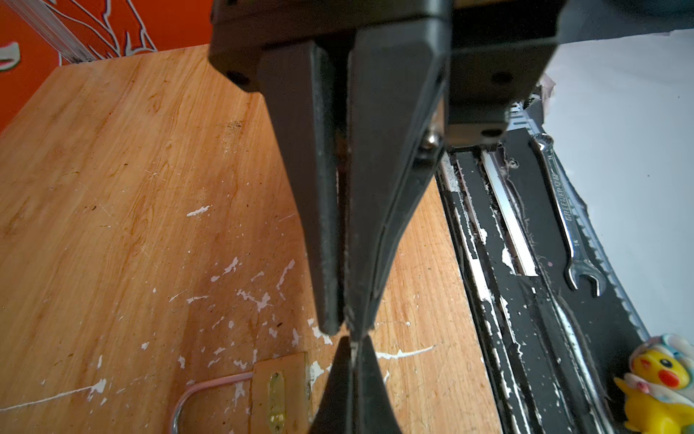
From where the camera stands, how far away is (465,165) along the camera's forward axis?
29.8 centimetres

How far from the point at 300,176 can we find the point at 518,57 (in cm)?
6.8

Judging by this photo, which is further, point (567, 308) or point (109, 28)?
point (109, 28)

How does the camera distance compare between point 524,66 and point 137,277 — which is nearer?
point 524,66

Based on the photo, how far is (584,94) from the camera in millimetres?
327

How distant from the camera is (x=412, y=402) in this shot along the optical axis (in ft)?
0.64

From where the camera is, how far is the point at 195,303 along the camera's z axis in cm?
24.9

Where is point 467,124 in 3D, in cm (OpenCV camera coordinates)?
(4.4, -3.0, 9.3)

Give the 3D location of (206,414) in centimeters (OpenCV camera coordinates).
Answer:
(-12.3, 16.2, 20.5)

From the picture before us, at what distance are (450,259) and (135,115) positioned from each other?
52.6cm

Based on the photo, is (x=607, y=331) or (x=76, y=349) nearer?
(x=607, y=331)

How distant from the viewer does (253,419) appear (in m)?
0.19

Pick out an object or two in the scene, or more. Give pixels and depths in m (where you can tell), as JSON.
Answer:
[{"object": "wrench", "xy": [563, 210], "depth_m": 0.250}, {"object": "key", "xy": [354, 357], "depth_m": 0.078}, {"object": "yellow toy", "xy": [660, 379]}]

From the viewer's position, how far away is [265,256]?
0.27 meters

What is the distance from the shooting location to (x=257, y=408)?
0.622 ft

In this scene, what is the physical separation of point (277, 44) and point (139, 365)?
11.82 inches

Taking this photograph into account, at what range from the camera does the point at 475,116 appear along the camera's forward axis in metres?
0.09

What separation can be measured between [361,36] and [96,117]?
1.903 feet
